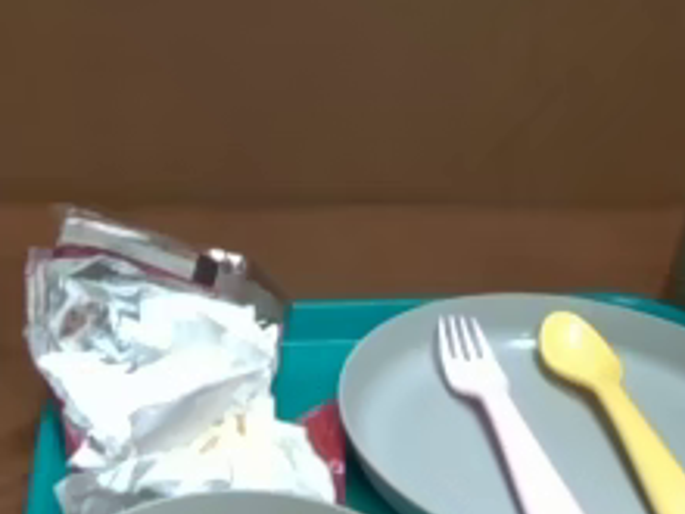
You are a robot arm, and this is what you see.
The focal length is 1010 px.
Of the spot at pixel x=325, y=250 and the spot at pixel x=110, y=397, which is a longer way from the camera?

spot at pixel x=325, y=250

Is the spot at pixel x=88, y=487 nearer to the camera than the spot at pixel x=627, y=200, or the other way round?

spot at pixel x=88, y=487

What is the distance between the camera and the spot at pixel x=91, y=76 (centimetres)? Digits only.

58.9

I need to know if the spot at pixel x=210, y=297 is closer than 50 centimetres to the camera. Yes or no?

yes

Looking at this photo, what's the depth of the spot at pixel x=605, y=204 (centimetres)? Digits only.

65.1

